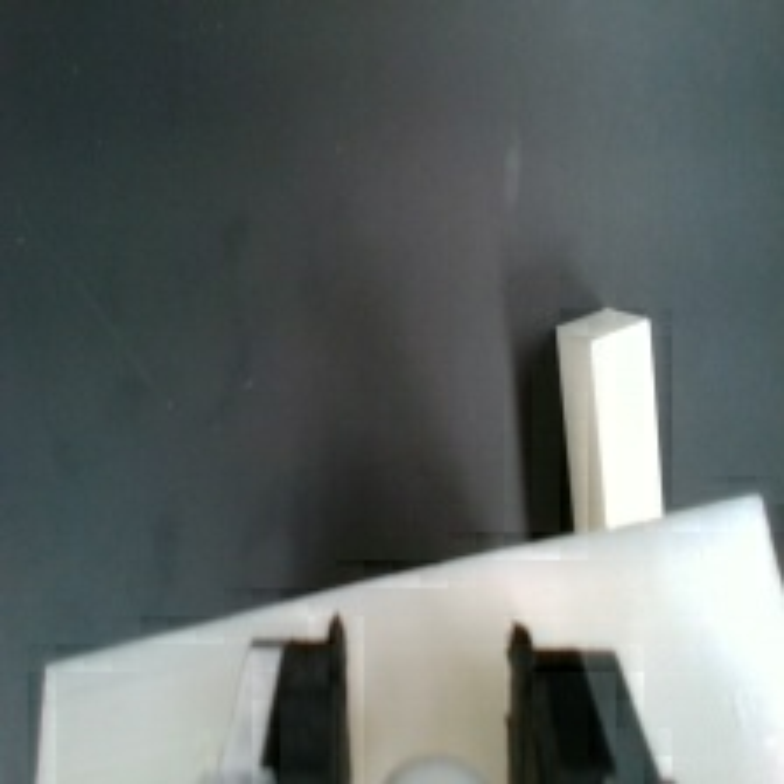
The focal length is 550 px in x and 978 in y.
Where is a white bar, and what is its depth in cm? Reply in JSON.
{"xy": [607, 358], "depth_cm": 18.5}
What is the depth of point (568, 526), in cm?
22.0
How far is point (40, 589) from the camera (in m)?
0.202
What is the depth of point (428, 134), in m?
0.202
